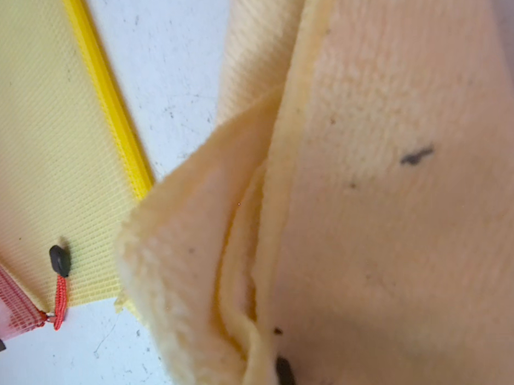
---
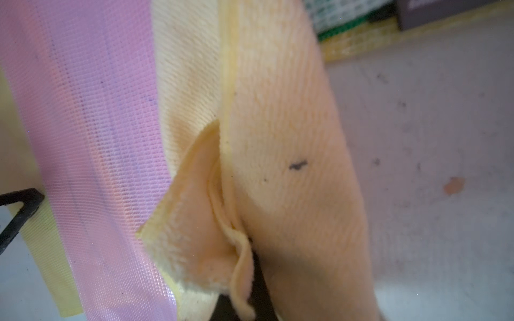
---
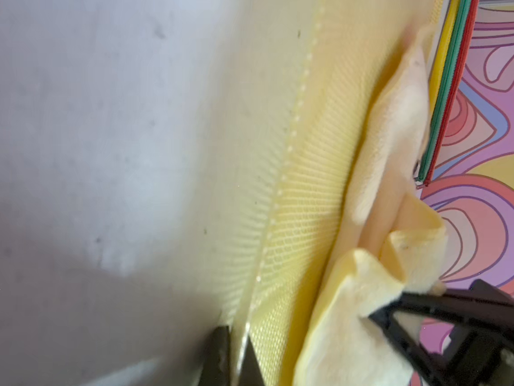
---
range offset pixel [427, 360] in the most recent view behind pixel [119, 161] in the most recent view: 14.4 centimetres.
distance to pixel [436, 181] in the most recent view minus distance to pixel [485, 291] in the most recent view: 51.5 centimetres.
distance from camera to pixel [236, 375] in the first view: 7.8 centimetres.
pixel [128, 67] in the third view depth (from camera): 4.4 centimetres.
